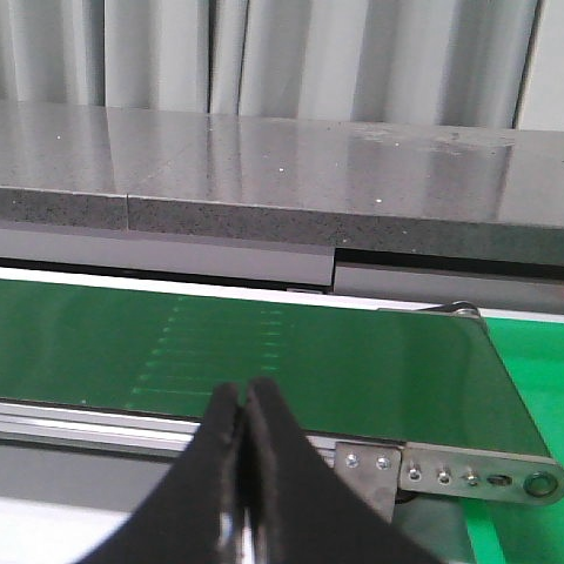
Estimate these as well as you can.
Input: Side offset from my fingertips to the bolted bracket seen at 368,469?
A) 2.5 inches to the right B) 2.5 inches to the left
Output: A)
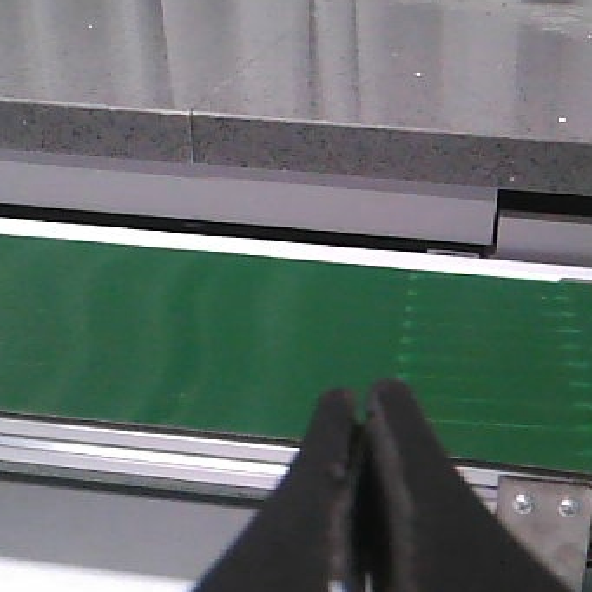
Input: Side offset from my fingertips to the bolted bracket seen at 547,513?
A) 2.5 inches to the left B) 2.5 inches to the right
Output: B)
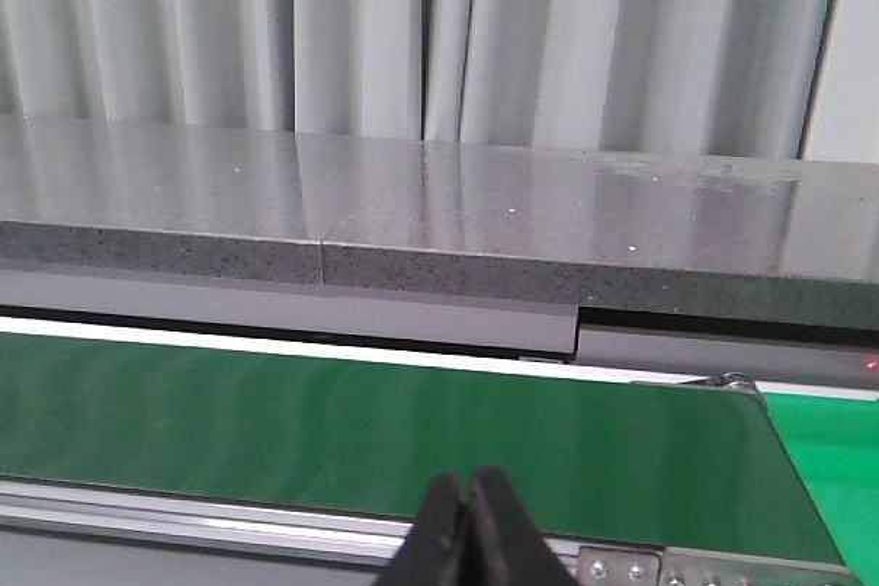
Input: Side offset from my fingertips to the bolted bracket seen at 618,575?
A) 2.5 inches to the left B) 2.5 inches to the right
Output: B)
